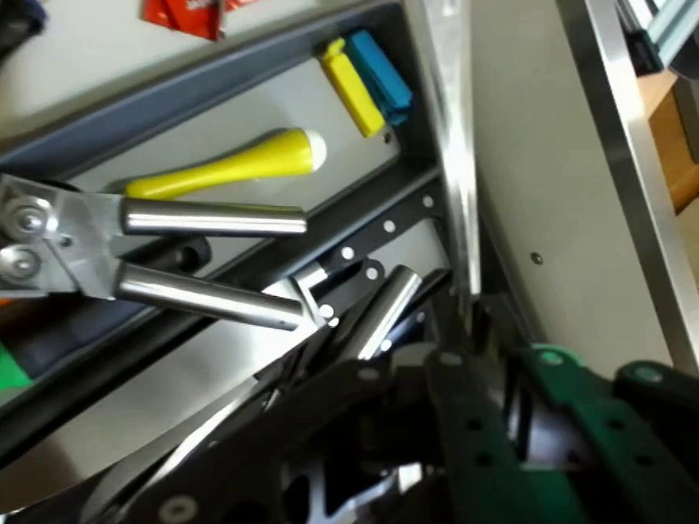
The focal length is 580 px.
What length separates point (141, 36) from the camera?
1.038 ft

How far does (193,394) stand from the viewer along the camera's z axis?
0.33 metres

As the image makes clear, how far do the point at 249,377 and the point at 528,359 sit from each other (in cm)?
23.9

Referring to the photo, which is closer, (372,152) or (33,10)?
(33,10)

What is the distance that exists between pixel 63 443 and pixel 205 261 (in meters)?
0.12

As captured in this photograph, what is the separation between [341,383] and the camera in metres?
0.12

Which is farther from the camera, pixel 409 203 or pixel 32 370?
pixel 409 203

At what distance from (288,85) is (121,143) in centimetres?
10.4

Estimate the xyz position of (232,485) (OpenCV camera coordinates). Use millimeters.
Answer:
(-18, 34, 89)

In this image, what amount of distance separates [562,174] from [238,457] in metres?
0.30

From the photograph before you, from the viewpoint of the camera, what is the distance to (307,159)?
342mm

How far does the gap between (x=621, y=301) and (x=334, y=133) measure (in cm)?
20.9

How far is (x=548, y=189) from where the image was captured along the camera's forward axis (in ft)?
1.17

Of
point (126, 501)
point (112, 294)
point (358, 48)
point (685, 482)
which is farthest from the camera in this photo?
point (358, 48)

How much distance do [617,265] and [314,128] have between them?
203mm

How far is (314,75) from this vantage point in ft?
1.19

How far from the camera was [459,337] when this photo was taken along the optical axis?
140 millimetres

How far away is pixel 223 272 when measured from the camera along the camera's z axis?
34.0cm

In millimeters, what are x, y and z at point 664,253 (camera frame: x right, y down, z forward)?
(174, -5, 320)

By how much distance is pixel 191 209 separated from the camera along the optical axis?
307mm

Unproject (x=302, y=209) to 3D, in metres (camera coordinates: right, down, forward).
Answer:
(-0.030, -0.033, 0.368)

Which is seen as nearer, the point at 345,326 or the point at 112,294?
the point at 112,294

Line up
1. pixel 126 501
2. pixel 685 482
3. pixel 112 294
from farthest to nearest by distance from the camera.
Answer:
pixel 126 501
pixel 112 294
pixel 685 482
